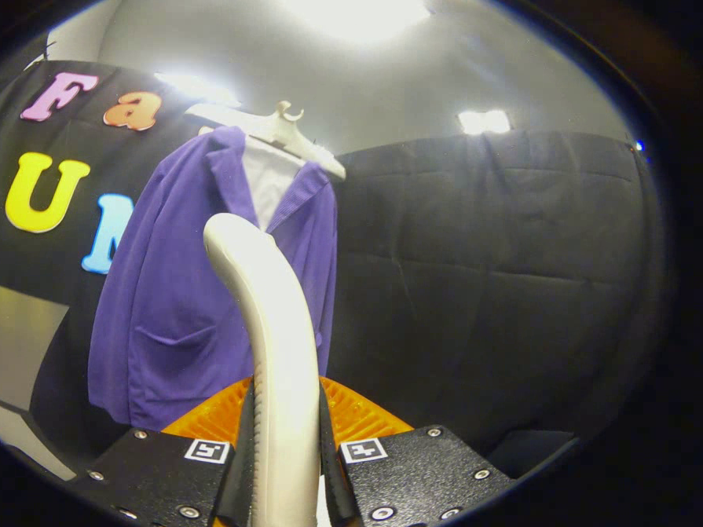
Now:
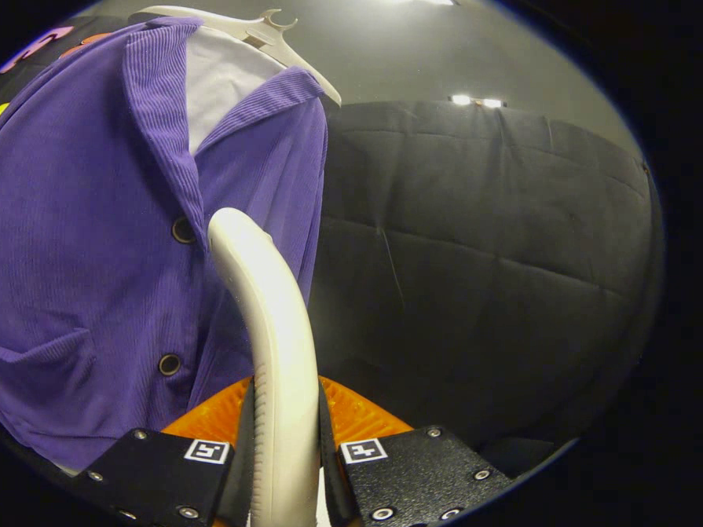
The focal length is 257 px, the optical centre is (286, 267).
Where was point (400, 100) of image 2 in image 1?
[404, 141]
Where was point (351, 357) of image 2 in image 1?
[378, 363]
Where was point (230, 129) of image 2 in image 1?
[279, 221]
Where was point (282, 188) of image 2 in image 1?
[310, 248]
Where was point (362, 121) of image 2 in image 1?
[375, 166]
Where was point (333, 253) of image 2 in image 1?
[360, 281]
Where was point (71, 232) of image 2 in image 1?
[210, 276]
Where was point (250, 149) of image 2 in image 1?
[290, 229]
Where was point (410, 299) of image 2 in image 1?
[420, 312]
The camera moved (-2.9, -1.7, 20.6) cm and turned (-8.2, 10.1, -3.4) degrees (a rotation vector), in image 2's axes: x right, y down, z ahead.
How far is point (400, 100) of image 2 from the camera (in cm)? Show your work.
Match in image 1: (404, 141)
Lens distortion: too large to triangulate
Depth: about 69.6 cm
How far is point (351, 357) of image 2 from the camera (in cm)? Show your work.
Match in image 1: (378, 363)
Lens distortion: too large to triangulate
Depth: about 62.5 cm
